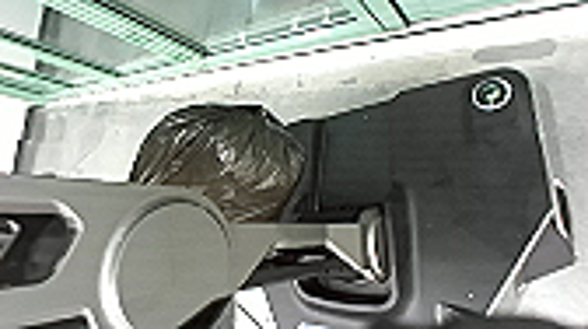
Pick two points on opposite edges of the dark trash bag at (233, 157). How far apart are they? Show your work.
True size ≈ 21.3 cm
Edges: (156, 127), (292, 181)
Size in pixels = √((292 - 156)² + (181 - 127)²) = 146 px
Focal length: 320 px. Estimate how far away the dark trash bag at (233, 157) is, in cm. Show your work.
Distance from the camera = focal length × true size / size in pixels = 320 × 21.3 / 146 = 46.7 cm
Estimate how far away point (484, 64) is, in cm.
73.9
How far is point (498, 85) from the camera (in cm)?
50.6
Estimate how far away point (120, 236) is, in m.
0.20
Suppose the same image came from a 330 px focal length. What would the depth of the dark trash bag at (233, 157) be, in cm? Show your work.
Distance from the camera = focal length × true size / size in pixels = 330 × 21.3 / 146 = 48.1 cm
